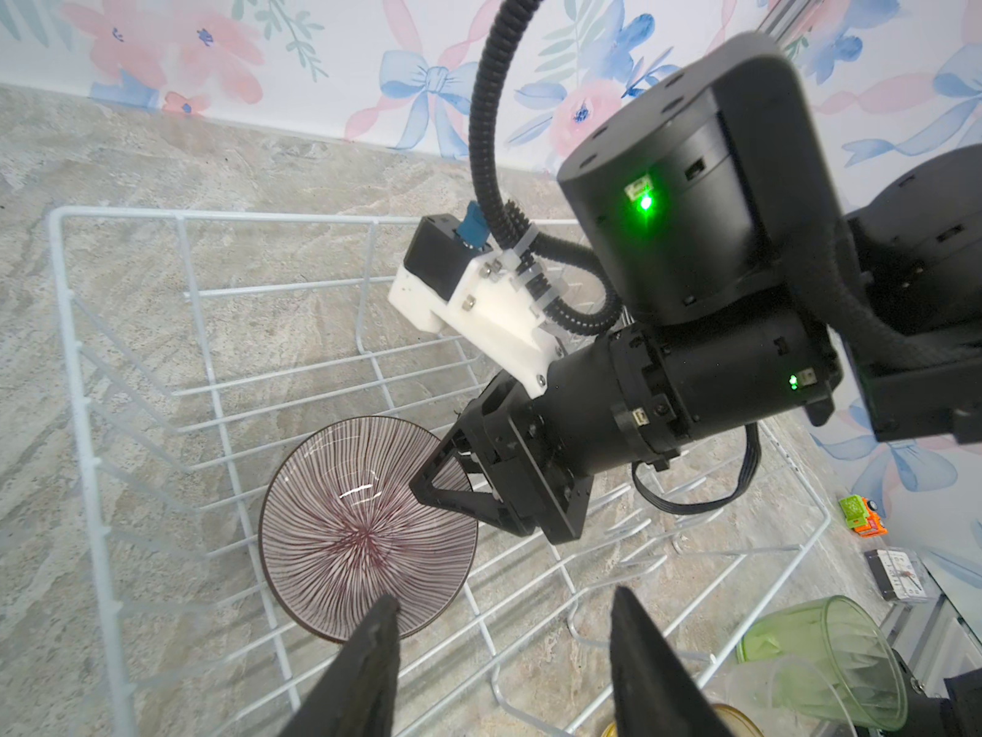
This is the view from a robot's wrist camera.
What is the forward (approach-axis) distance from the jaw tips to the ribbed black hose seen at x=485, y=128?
Ignoring sideways offset, the ribbed black hose seen at x=485, y=128 is ahead of the fingertips along the approach axis by 8.8 cm.

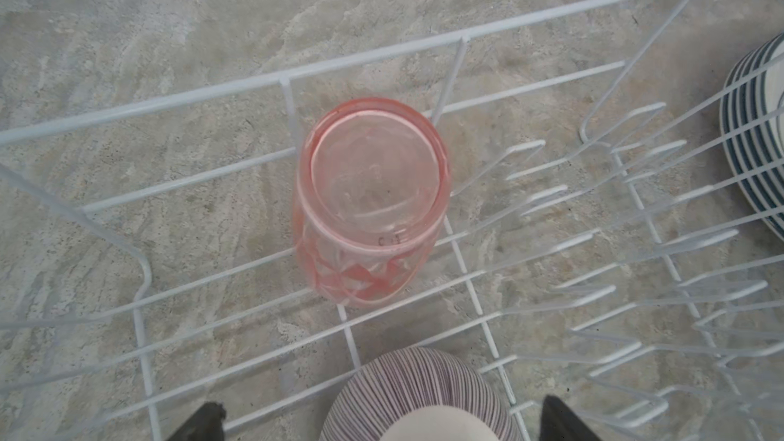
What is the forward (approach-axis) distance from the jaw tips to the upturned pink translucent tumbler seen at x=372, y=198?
Ignoring sideways offset, the upturned pink translucent tumbler seen at x=372, y=198 is ahead of the fingertips along the approach axis by 6.7 cm.

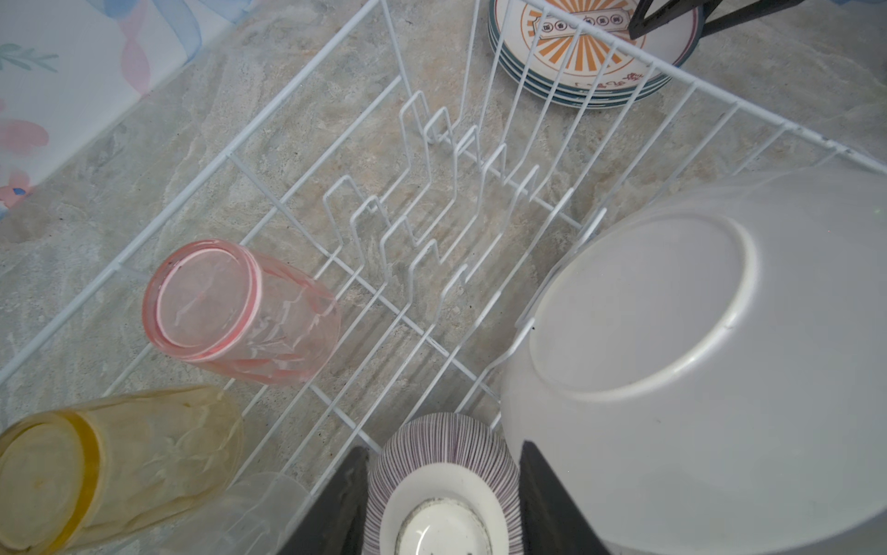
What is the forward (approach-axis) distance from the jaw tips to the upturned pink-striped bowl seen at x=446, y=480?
Ignoring sideways offset, the upturned pink-striped bowl seen at x=446, y=480 is ahead of the fingertips along the approach axis by 4.8 cm.

